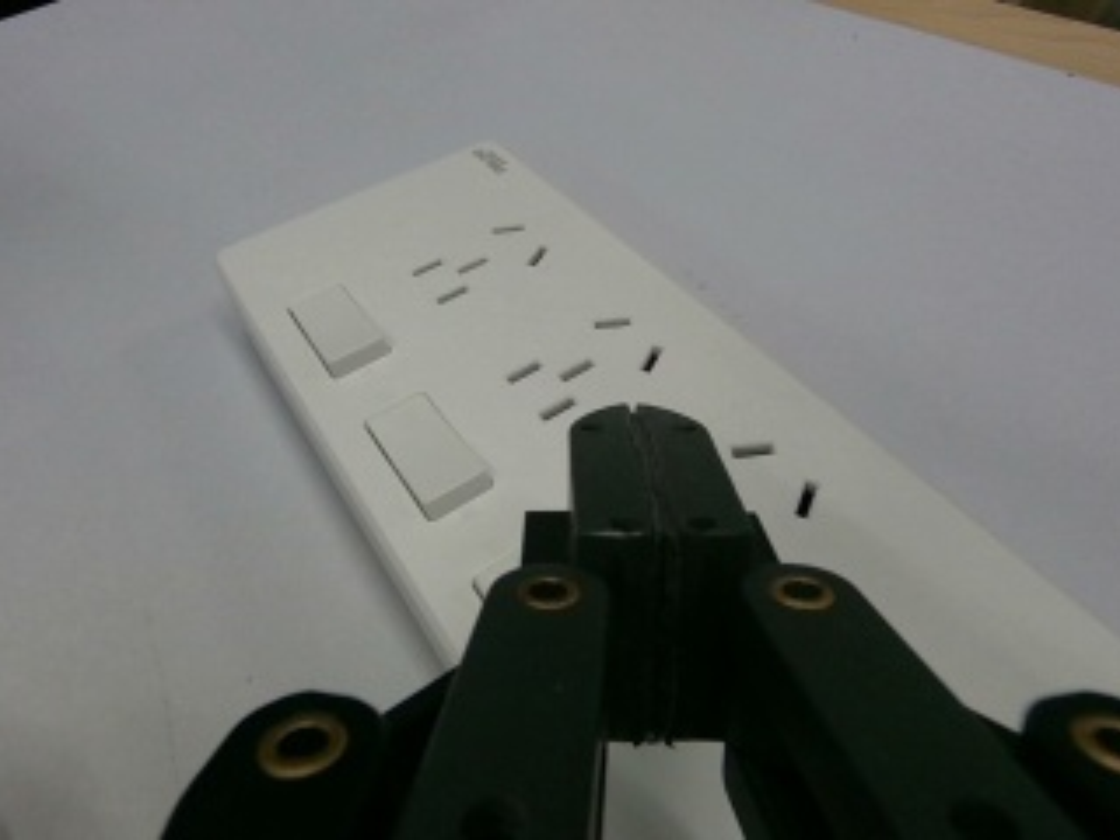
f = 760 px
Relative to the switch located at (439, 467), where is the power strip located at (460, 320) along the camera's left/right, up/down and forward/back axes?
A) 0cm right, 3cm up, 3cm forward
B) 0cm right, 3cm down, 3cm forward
A
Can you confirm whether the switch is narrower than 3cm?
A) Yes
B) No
A
